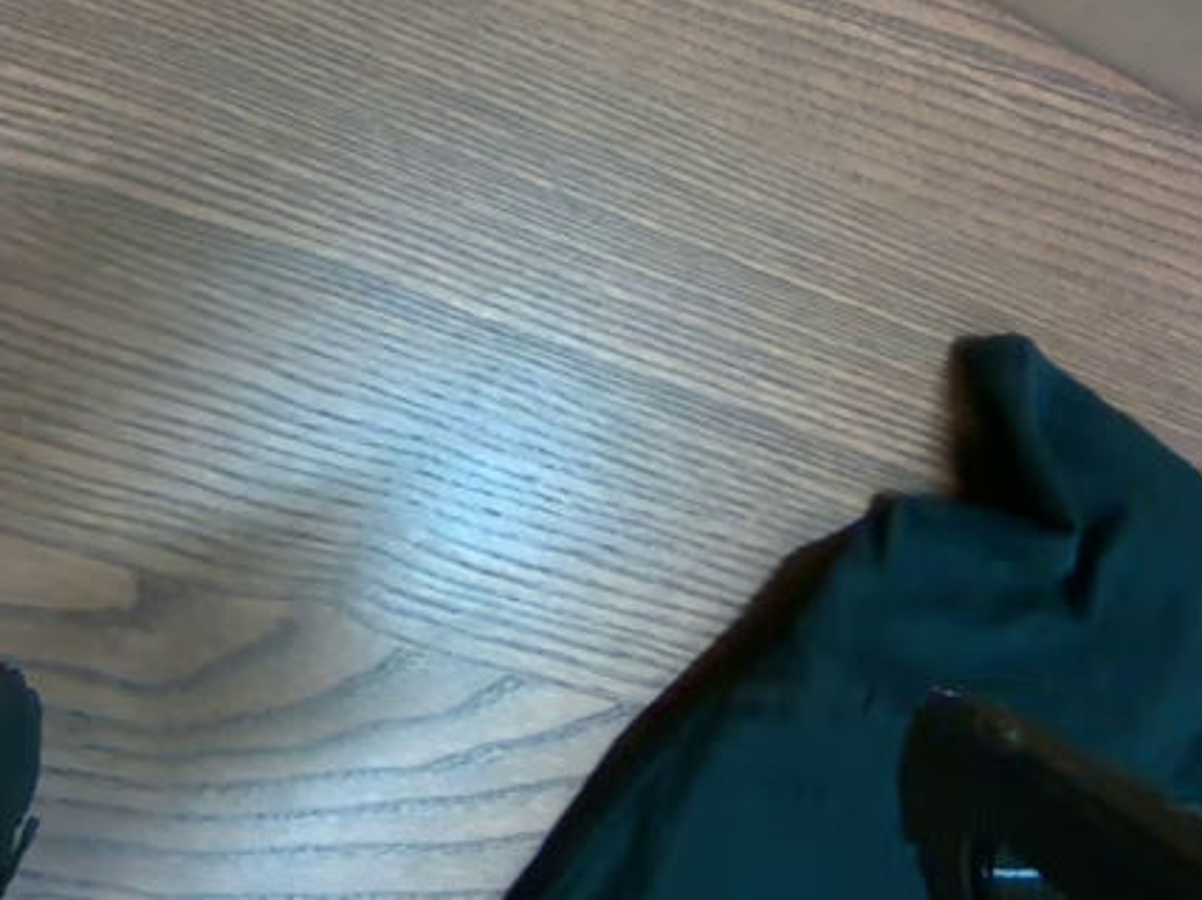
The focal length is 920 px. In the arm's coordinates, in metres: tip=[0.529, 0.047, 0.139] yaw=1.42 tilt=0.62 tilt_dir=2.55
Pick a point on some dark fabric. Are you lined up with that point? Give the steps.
Dark fabric: pixel (1073, 593)
Going straight down, the gripper lands at: (305, 579)
Offset right in the picture: about 0.236 m
Offset up in the picture: about -0.007 m
Picture right, in the arm's axes = (cos(yaw), sin(yaw)) = (cos(1.42), sin(1.42)) = (0.150, 0.989)
Picture up, in the arm's axes = (-sin(yaw), cos(yaw)) = (-0.989, 0.150)
Move = offset right * picture right + offset up * picture up = 0.236 * (0.150, 0.989) + (-0.007) * (-0.989, 0.150) = (0.042, 0.232) m
Target = tip + move = (0.529, 0.047) + (0.042, 0.232) = (0.571, 0.279) m
Length of the move = sqrt(0.042^2 + 0.232^2) = 0.236 m
Lined up (within 0.02 m)? 0.236 >= 0.02, so no
